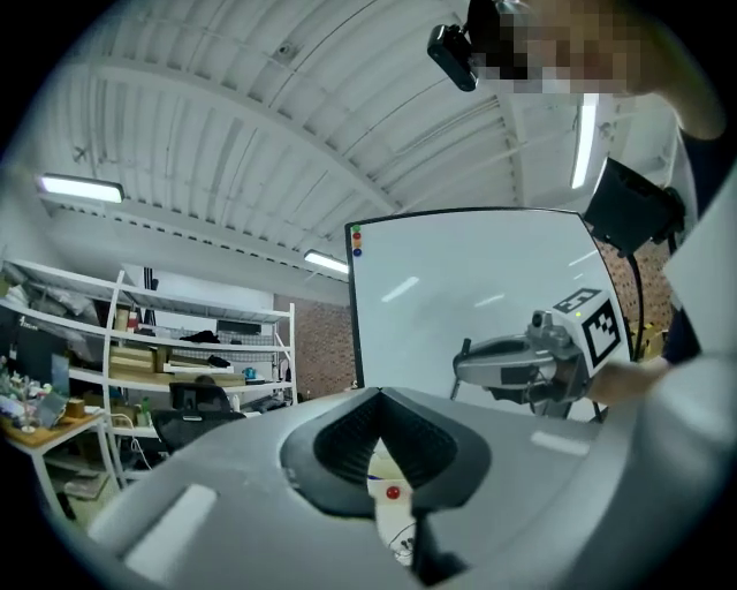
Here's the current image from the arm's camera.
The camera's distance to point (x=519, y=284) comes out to 466 millimetres.
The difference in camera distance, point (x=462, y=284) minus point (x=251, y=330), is -2834 millimetres.
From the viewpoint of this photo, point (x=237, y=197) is 1426 millimetres away.
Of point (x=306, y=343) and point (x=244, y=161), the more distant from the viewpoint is point (x=306, y=343).
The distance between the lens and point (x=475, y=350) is 181 millimetres.
